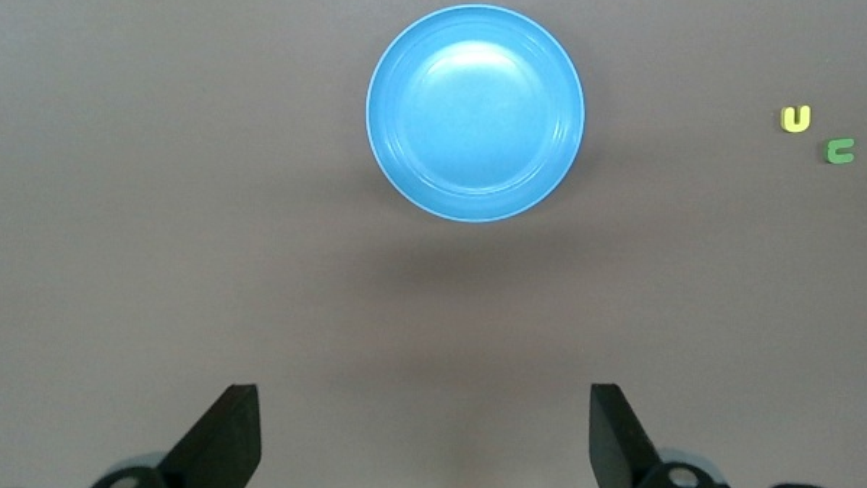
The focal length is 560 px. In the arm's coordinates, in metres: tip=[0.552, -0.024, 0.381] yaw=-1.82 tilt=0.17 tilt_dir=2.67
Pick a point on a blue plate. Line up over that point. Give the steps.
Blue plate: at (475, 94)
Going straight down, the gripper lands at: (466, 147)
Gap right in the image: about 0.009 m
Gap up in the image: about 0.049 m
Image right, in the arm's axes = (cos(yaw), sin(yaw)) = (cos(-1.82), sin(-1.82)) = (-0.247, -0.969)
Image up, in the arm's axes = (-sin(yaw), cos(yaw)) = (0.969, -0.247)
Move = gap right * image right + gap up * image up = 0.009 * (-0.247, -0.969) + 0.049 * (0.969, -0.247) = (0.045, -0.021) m
Target = tip + move = (0.552, -0.024) + (0.045, -0.021) = (0.597, -0.045) m
Distance to move = sqrt(0.045^2 + (-0.021)^2) = 0.050 m
Lined up before the move (within 0.02 m)? 0.050 >= 0.02, so no
